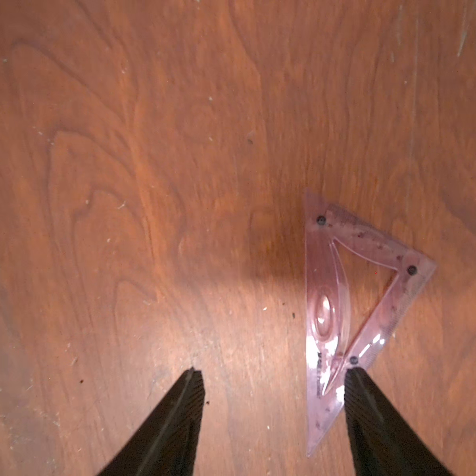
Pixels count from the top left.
> How far do the fingertips need to slide left or right to match up with the pink-tinted ruler? Don't use digits.
Right: one inch.
> Say whether I should move up or down, in my camera's view, to point at the pink-tinted ruler.
Up.
> how far is the pink-tinted ruler in front of gripper along the direction its pointing
Don't use digits.
Two inches.
